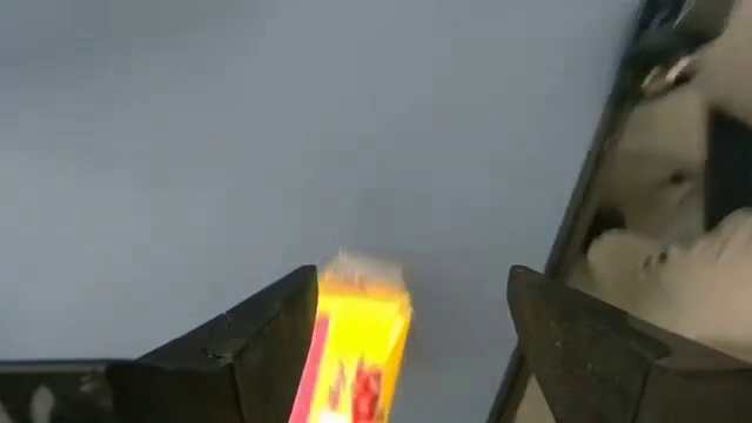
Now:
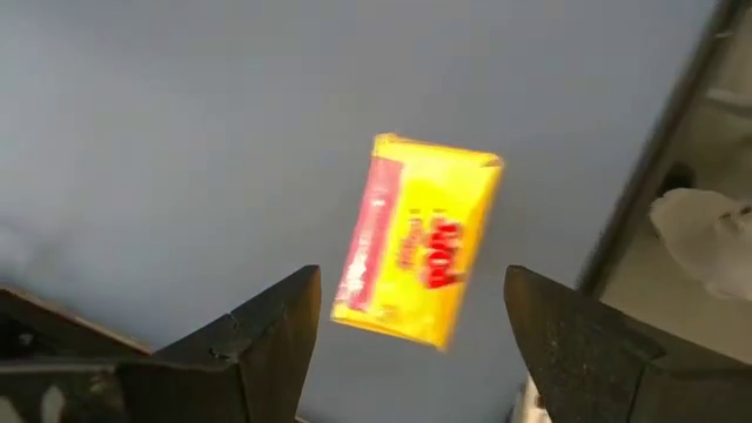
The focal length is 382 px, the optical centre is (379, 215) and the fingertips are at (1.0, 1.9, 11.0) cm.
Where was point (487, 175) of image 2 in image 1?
[399, 325]
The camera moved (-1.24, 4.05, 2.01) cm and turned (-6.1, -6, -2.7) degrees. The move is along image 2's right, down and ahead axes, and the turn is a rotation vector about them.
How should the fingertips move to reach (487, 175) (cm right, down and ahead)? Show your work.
Same point in image 1: (399, 325)
Lens distortion: small
Corrected for the turn = (399, 325) rotated by (6.1, 6, 2.7) degrees = (434, 285)
Disparity in y = 285 - 175 = 110 px
Pixels from centre = 285 - 215 = 70 px
Depth = (focal length × move down - pixels from centre × move ahead) / disparity = (382 × 4.05 - 70 × 2.01) / 110 = (1547.1 - 140.7) / 110 = 1406.4 / 110 = 12.8 cm
Right of the camera = (x - centre x) × depth / focal length = (487 - 379) × 12.8 / 382 = 3.6 cm
Down from the camera = (y - centre y) × depth / focal length = (175 - 215) × 12.8 / 382 = -1.3 cm
From the fingertips = (right, down, depth) - fingertips = (3.6, -1.3, 12.8) - (1.0, 1.9, 11.0) = (2.6, -3.2, 1.8) cm
Is that point where the fingertips would close? no
